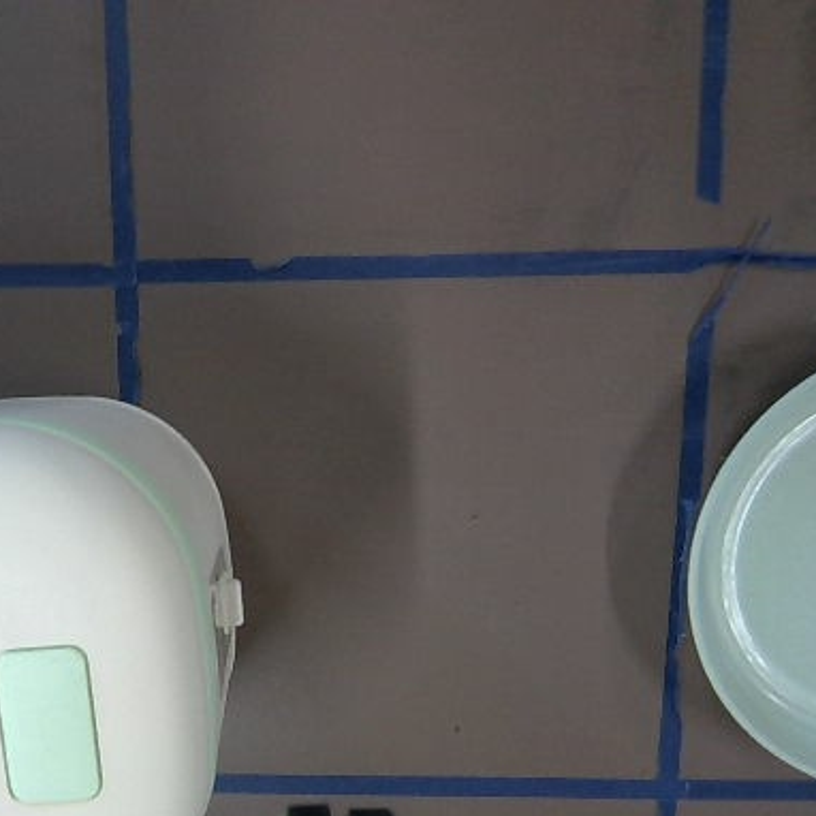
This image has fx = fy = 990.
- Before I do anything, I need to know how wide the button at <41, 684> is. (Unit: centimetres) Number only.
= 2.4
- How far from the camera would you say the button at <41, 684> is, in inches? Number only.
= 10.0
